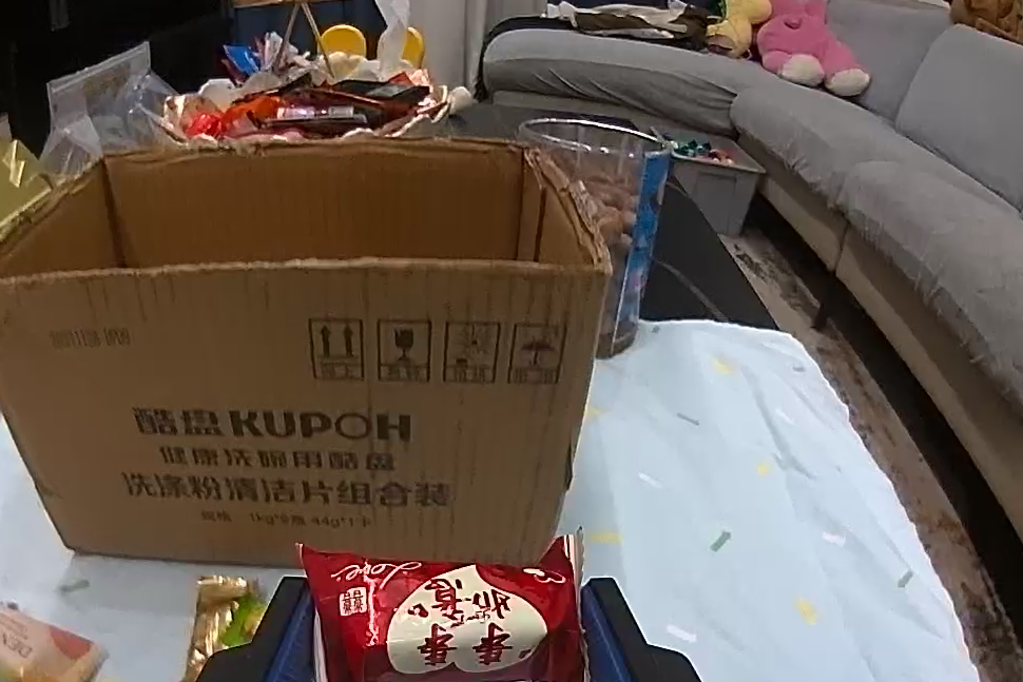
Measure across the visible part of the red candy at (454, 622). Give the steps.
Real span ≈ 4.6 cm
Edges: (317, 636), (578, 611)
Span in pixels = √((578 - 317)² + (636 - 611)²) = 262 px
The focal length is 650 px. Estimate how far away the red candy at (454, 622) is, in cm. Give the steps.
Depth = focal length × real span / span in pixels = 650 × 4.6 / 262 = 11.4 cm
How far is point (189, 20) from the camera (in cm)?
188.0
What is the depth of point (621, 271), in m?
0.388
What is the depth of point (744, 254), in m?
1.544
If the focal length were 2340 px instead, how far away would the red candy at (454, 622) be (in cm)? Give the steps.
Depth = focal length × real span / span in pixels = 2340 × 4.6 / 262 = 41.1 cm
